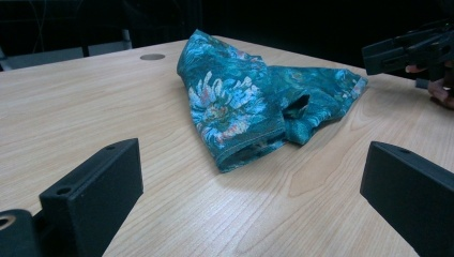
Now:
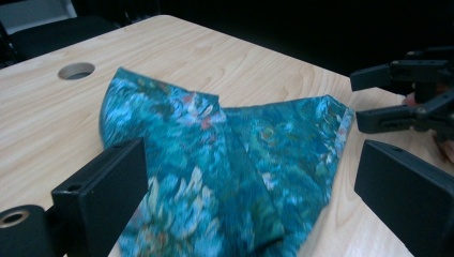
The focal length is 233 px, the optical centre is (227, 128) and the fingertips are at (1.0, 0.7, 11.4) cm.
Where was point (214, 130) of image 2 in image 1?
[259, 63]
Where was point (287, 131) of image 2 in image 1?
[312, 75]
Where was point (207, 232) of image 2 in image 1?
[255, 103]
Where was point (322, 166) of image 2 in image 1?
[340, 97]
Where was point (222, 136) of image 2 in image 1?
[264, 67]
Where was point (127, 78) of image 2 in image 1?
[201, 35]
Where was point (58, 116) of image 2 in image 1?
[142, 74]
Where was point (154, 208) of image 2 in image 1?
[219, 92]
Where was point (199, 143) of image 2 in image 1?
[249, 68]
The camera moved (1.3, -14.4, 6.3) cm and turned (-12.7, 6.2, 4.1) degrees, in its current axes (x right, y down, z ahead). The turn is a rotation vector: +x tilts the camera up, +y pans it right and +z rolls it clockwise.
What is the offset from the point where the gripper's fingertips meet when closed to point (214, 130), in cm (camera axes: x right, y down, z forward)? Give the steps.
In image 1: (259, 63)
Lens distortion: small
Without the rotation = (259, 63) rotated by (12.7, -6.2, -4.1) degrees = (228, 2)
Parallax in y = 2 − 130 = -128 px
Pixels from centre = 2 − 128 = -126 px
Depth = (focal length × move down − pixels from centre × move ahead) / parallax = (233 × (-14.4) − (-126) × 6.3) / (-128) = (-3355.2 − (-793.8)) / (-128) = -2561.4 / (-128) = 20.0 cm
Right of the camera = (x − centre x) × depth / focal length = (214 − 227) × 20.0 / 233 = -1.1 cm
Down from the camera = (y − centre y) × depth / focal length = (130 − 128) × 20.0 / 233 = 0.2 cm
Offset = (right, down, depth) − fingertips = (-1.1, 0.2, 20.0) − (1.0, 0.7, 11.4) = (-2.1, -0.5, 8.6) cm
Between the fingers? no
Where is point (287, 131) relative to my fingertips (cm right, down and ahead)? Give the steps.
In image 1: (312, 75)
Lens distortion: small
Without the rotation = (312, 75) rotated by (12.7, -6.2, -4.1) degrees = (284, 14)
Parallax in y = 14 − 131 = -117 px
Pixels from centre = 14 − 128 = -114 px
Depth = (focal length × move down − pixels from centre × move ahead) / parallax = (233 × (-14.4) − (-114) × 6.3) / (-117) = (-3355.2 − (-718.2)) / (-117) = -2637 / (-117) = 22.5 cm
Right of the camera = (x − centre x) × depth / focal length = (287 − 227) × 22.5 / 233 = 5.8 cm
Down from the camera = (y − centre y) × depth / focal length = (131 − 128) × 22.5 / 233 = 0.3 cm
Offset = (right, down, depth) − fingertips = (5.8, 0.3, 22.5) − (1.0, 0.7, 11.4) = (4.8, -0.4, 11.1) cm
Between the fingers? no
